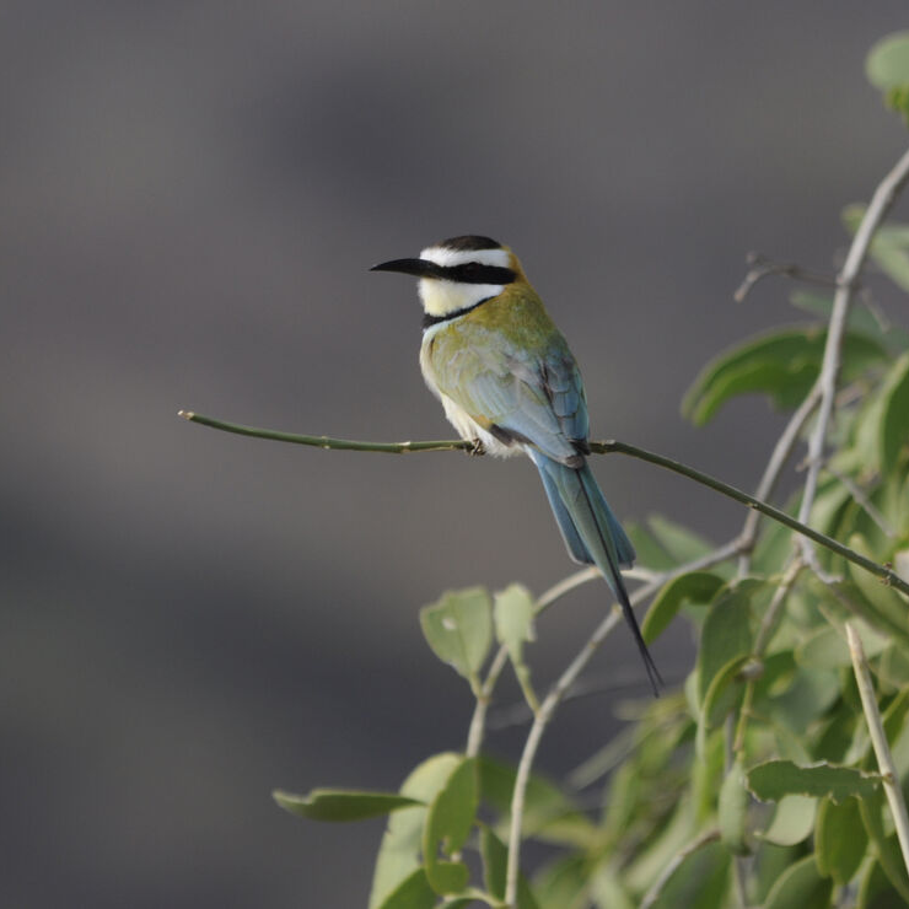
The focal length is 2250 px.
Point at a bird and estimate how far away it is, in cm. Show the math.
Location: (515, 393)
Endpoints: (436, 243), (659, 695)
Size in pixels = √((659 - 436)² + (695 - 243)²) = 504 px
Real size ≈ 20.4 cm
Distance from the camera = focal length × real size / size in pixels = 2250 × 20.4 / 504 = 91.1 cm
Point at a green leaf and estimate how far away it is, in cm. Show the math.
Location: (773, 370)
Endpoints: (683, 399), (876, 342)
Size in pixels = √((876 - 683)² + (399 - 342)²) = 201 px
Real size ≈ 9.7 cm
Distance from the camera = focal length × real size / size in pixels = 2250 × 9.7 / 201 = 108.6 cm
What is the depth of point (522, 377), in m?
0.89
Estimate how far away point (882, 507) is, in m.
0.99
